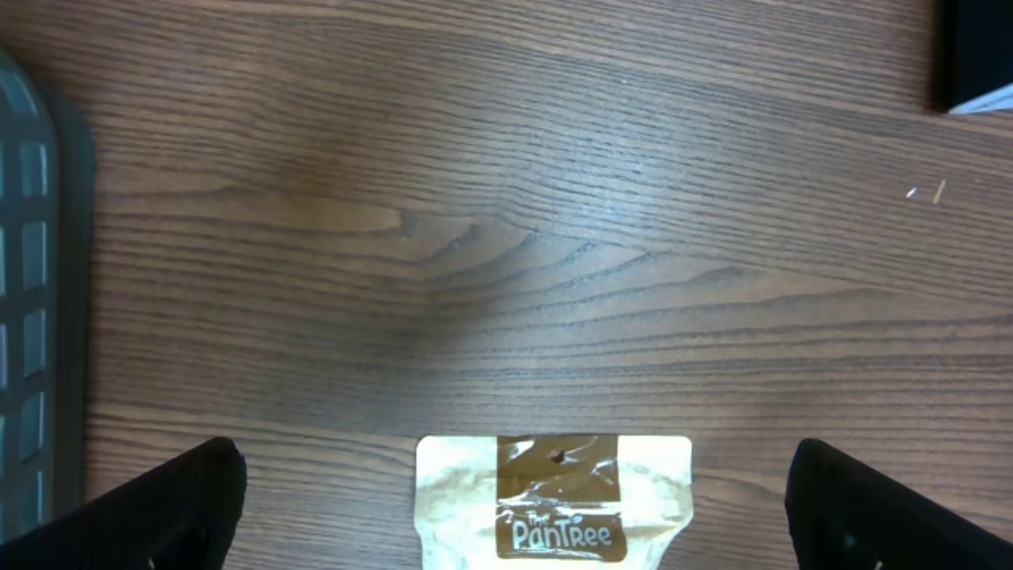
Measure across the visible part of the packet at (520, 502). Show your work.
Physical size ≈ 15.8 cm
Edge pixels: (415, 502), (690, 502)
Apparent size = 690 - 415 = 275 px
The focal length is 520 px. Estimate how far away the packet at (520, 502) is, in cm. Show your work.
Distance = focal length · physical size / apparent size = 520 · 15.8 / 275 = 29.9 cm
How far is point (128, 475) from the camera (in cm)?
27.4
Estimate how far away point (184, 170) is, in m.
0.250
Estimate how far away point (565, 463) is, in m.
0.289
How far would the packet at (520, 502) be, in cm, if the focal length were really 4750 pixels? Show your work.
Distance = focal length · physical size / apparent size = 4750 · 15.8 / 275 = 272.9 cm
